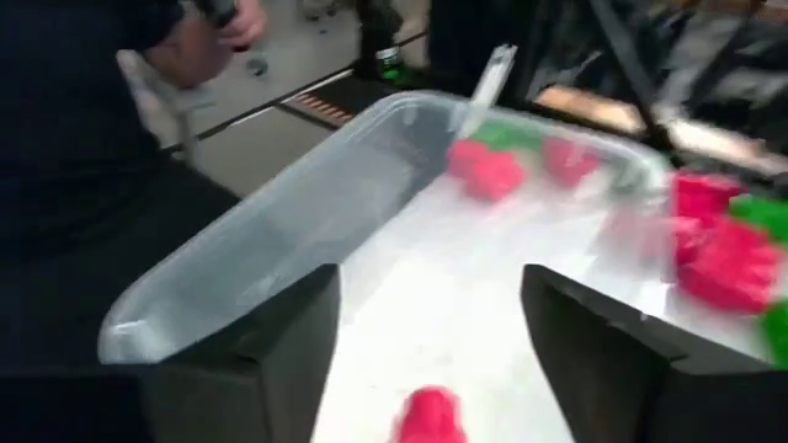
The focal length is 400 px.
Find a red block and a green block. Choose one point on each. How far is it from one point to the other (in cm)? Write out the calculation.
Red block: at (431, 425), depth ≈ 20.3 cm
Green block: at (776, 315), depth ≈ 30.9 cm
Gap across the image ≈ 28.3 cm
Depth gap = 30.9 - 20.3 = 10.6 cm
Straight-line distance = sqrt(gap across the image^2 + depth gap^2) = sqrt(28.3^2 + 10.6^2) = 30.2 cm
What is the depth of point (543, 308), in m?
0.093
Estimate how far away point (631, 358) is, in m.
0.064
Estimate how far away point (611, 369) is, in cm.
6.9
